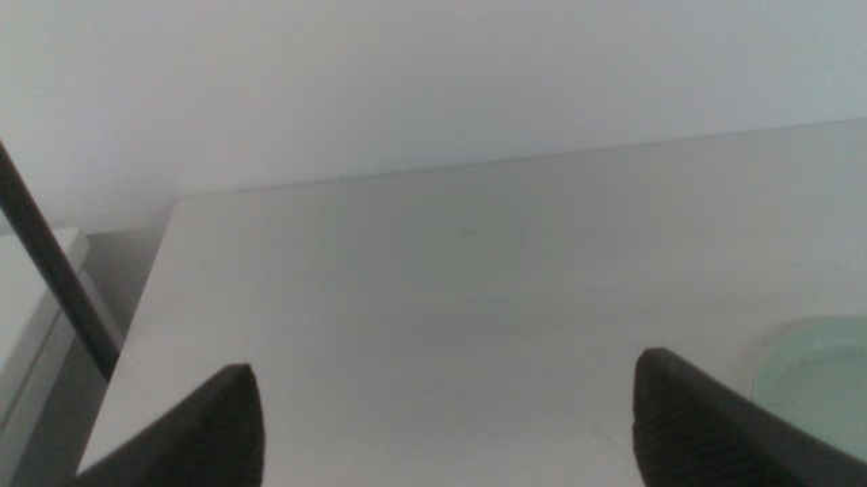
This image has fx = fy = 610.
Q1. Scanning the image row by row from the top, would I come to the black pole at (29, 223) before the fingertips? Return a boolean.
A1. true

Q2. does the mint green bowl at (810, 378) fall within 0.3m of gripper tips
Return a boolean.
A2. false

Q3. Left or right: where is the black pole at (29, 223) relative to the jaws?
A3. left

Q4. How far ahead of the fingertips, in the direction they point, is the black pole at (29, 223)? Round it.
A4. 27cm

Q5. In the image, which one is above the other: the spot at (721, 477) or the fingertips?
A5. the fingertips

